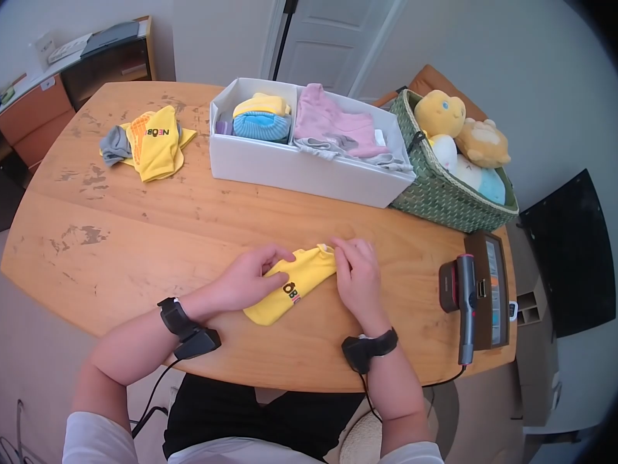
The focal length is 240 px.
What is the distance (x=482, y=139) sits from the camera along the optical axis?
18.31 inches

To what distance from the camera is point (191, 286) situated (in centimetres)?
34.8

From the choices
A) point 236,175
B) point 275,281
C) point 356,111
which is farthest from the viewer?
point 356,111

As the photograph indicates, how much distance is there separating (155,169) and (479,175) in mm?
772

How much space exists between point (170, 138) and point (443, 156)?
603 millimetres

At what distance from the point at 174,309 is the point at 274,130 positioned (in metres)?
0.299

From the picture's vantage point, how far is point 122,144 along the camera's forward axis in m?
0.373

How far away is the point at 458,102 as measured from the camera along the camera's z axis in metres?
0.462

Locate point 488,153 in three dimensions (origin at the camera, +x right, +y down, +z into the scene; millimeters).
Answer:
(456, -195, 447)

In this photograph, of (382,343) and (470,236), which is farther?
(470,236)

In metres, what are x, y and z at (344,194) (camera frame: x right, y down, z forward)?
(0.073, -0.076, 0.485)

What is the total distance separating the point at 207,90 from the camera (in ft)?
1.797

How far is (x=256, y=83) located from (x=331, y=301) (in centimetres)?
46.7

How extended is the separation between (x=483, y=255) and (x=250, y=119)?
62.7 cm

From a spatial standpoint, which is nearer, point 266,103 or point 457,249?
point 266,103

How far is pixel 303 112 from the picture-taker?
1.303ft

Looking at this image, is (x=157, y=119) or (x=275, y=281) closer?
(x=275, y=281)

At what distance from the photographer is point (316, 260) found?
40.1 centimetres

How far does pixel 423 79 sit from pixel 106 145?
5.647 feet

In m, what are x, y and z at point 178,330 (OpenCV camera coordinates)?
(-0.174, 0.134, 0.267)

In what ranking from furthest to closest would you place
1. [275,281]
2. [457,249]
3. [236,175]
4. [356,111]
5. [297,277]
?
[457,249]
[356,111]
[236,175]
[297,277]
[275,281]

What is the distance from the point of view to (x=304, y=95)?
438mm

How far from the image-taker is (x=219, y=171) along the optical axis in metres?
0.423
